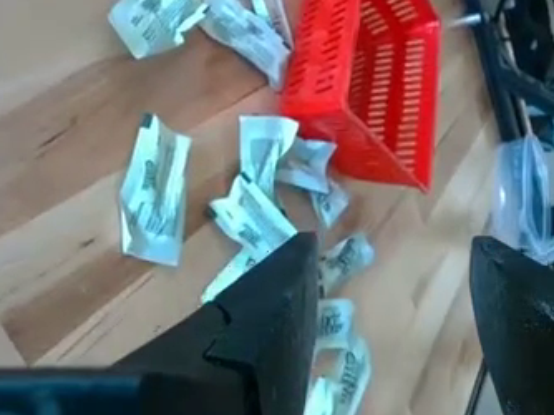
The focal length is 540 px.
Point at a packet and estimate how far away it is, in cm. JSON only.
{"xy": [155, 181], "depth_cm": 23.6}
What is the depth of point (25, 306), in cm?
18.6
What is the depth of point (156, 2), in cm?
25.1
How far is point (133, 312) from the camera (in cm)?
22.2
